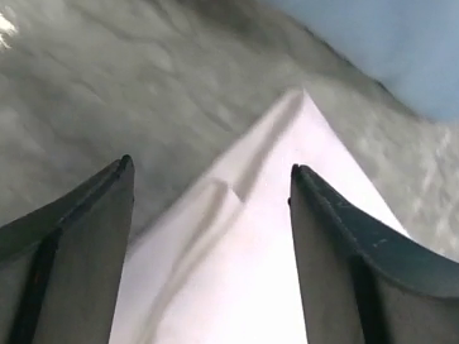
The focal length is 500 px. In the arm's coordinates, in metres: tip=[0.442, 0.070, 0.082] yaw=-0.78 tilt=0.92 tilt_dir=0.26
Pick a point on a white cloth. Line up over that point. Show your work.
White cloth: at (209, 331)
Going straight down, the gripper lands at: (130, 140)
Gap right in the image ≈ 0.040 m
Gap up in the image ≈ -0.099 m
Image right, in the arm's axes = (cos(yaw), sin(yaw)) = (cos(-0.78), sin(-0.78)) = (0.711, -0.703)
Image up, in the arm's axes = (-sin(yaw), cos(yaw)) = (0.703, 0.711)
Move = gap right × image right + gap up × image up = 0.040 × (0.711, -0.703) + (-0.099) × (0.703, 0.711) = (-0.041, -0.099) m
New position = tip + move = (0.442, 0.070) + (-0.041, -0.099) = (0.401, -0.029) m
Distance to move = √((-0.041)² + (-0.099)²) = 0.107 m
Already lined up (within 0.02 m)? 0.107 ≥ 0.02, so no
